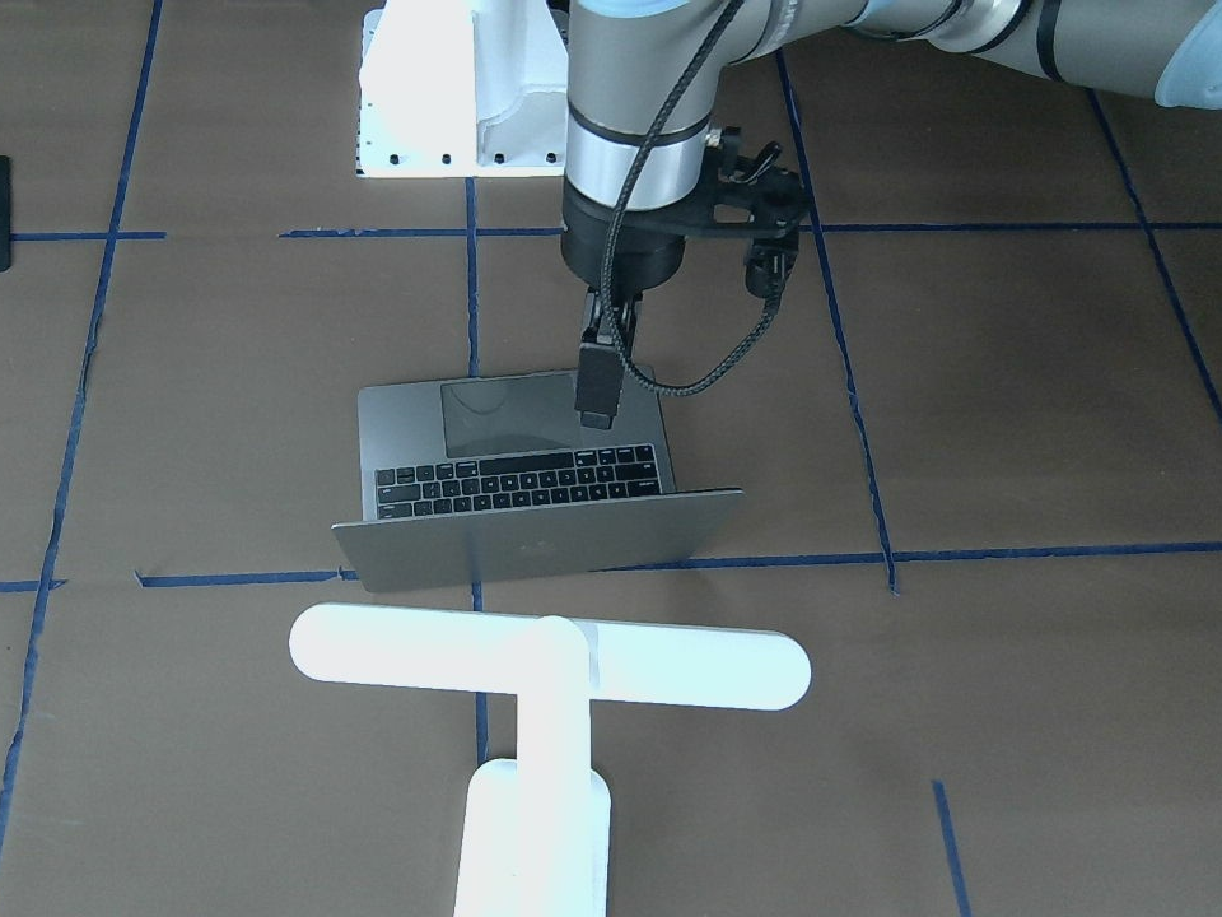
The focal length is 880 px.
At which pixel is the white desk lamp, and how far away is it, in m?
(535, 837), 0.422 m
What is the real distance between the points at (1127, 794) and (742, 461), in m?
0.446
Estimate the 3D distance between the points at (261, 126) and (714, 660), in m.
0.882
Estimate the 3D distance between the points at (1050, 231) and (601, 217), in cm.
80.4
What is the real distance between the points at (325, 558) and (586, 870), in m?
0.486
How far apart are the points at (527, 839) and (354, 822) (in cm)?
37.6
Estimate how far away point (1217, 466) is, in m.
0.919
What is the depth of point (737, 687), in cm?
46.2
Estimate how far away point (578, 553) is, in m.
0.843
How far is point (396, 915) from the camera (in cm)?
71.7
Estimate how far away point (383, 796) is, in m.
0.751
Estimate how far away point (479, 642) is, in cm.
46.7
